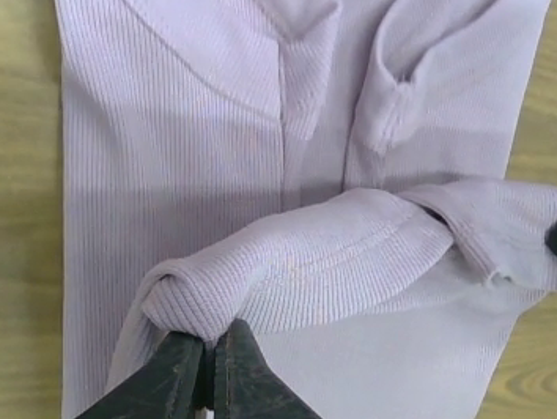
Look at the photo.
Which is farther away in this picture, the point at (62, 205) or the point at (376, 133)?
1) the point at (62, 205) 2) the point at (376, 133)
Answer: 2)
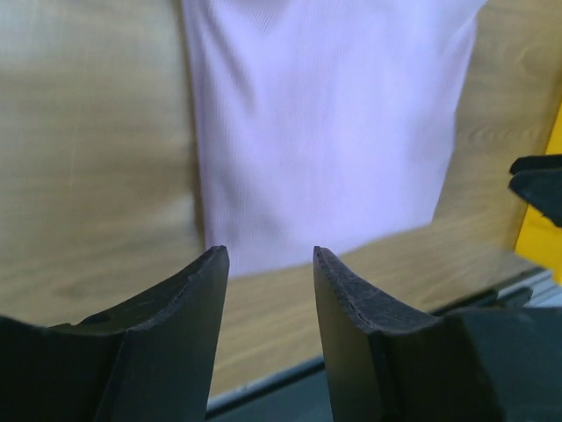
Which is farther away in this picture, the point at (230, 292) or the point at (337, 330)?
1) the point at (230, 292) 2) the point at (337, 330)
Answer: 1)
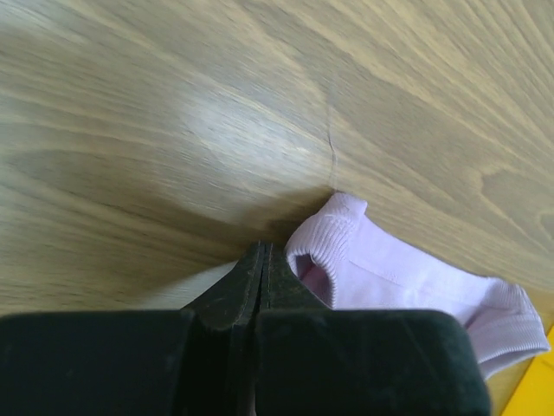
Which is farther away in this picture, the point at (186, 170) or the point at (515, 396)?
1) the point at (186, 170) 2) the point at (515, 396)
Answer: 2)
